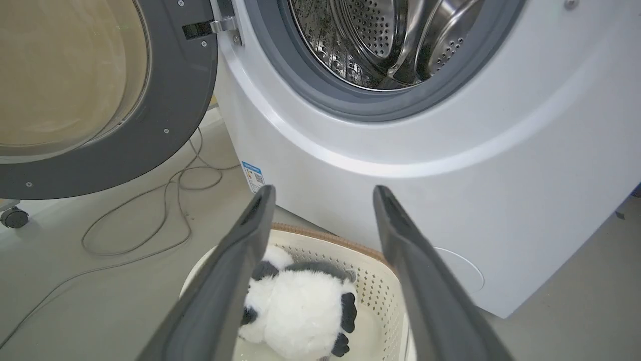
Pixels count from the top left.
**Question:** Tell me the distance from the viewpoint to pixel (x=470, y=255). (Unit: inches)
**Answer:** 13.8 in.

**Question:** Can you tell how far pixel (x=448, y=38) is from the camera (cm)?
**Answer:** 53.7 cm.

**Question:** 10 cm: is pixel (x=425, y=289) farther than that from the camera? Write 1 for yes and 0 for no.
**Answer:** 0

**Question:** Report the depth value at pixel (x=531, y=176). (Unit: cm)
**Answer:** 24.5 cm.

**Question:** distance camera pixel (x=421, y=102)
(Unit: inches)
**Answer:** 11.2 in.

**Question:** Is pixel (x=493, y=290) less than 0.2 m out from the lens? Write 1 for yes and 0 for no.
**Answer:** 0

